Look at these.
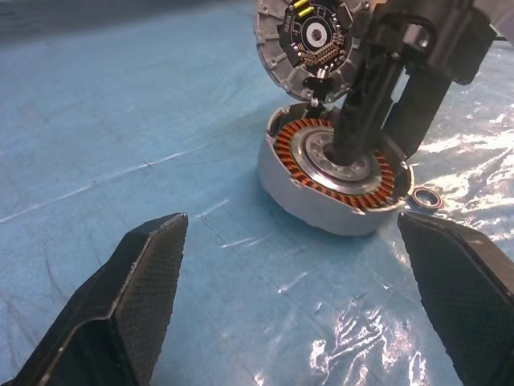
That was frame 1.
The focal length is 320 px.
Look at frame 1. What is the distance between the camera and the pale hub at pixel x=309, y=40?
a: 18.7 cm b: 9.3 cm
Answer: a
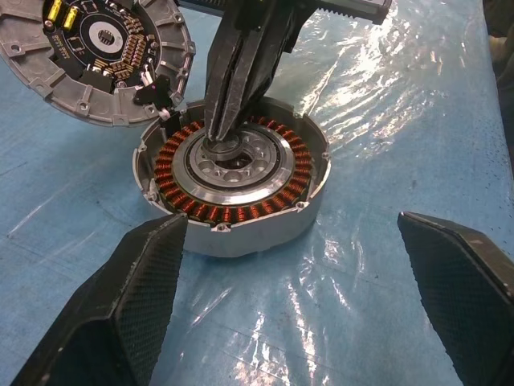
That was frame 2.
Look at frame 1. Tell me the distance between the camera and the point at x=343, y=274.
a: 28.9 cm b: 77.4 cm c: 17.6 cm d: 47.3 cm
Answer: c
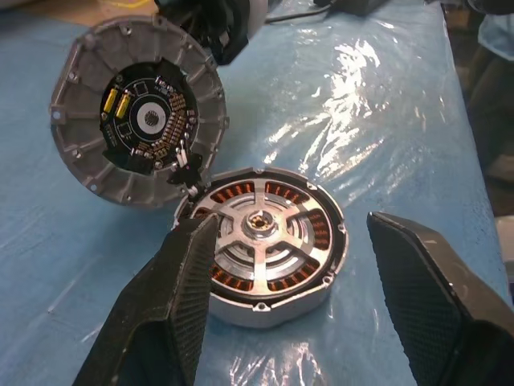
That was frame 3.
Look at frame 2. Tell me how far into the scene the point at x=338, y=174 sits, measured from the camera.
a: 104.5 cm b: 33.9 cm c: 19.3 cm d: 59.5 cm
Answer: c
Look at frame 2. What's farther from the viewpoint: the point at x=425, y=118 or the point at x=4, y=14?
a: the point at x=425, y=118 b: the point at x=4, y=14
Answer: a
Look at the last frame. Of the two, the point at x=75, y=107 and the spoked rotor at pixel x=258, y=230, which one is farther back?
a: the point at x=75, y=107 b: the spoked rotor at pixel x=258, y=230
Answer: b
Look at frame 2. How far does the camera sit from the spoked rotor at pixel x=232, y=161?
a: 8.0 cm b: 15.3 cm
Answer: b
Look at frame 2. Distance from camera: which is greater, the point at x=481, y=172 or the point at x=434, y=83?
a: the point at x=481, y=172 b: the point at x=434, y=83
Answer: b
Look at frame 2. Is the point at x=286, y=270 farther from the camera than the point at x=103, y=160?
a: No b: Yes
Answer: a
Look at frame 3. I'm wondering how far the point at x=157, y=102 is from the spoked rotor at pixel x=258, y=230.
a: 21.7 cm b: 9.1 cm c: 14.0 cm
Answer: b
